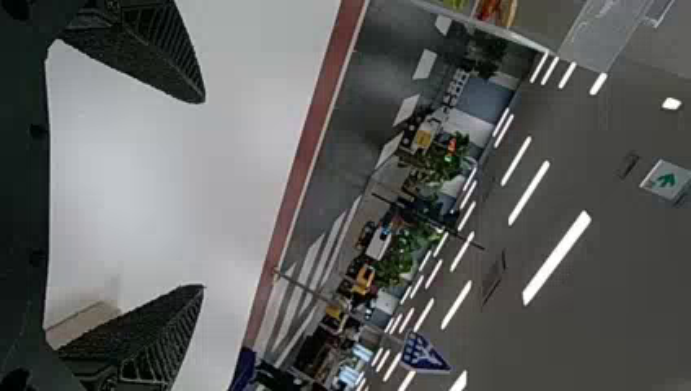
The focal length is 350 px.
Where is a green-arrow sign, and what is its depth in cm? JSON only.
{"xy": [667, 178], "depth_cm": 248.0}
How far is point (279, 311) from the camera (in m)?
4.653
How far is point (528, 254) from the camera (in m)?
4.506
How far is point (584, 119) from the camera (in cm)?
491.7
